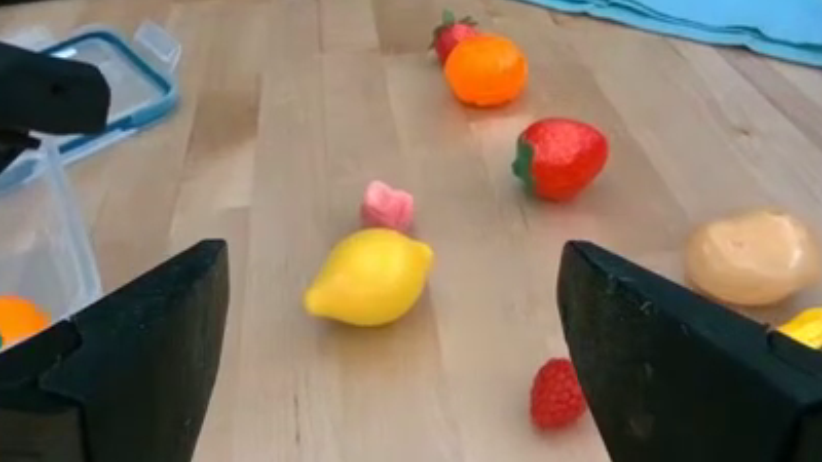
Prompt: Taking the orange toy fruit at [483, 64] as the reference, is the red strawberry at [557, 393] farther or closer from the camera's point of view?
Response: Closer

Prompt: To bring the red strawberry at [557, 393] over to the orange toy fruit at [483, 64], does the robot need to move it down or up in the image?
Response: Up

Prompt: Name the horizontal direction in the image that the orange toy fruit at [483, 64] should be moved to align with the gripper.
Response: Left

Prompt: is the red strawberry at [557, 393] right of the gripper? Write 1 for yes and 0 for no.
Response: 1

